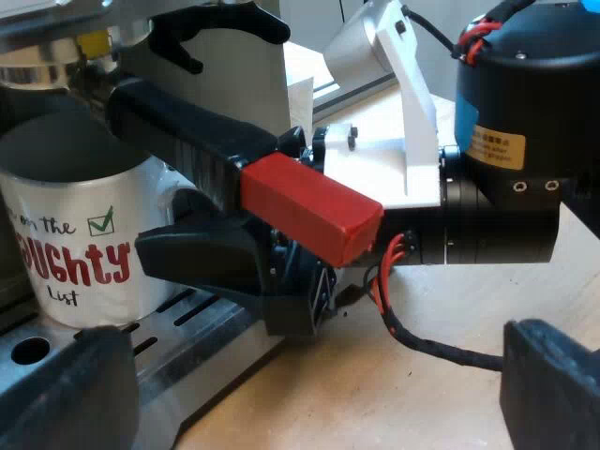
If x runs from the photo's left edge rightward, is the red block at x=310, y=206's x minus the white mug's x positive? yes
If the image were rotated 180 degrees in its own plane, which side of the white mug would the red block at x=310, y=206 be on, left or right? left
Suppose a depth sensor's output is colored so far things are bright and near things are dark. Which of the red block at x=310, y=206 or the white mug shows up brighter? the white mug
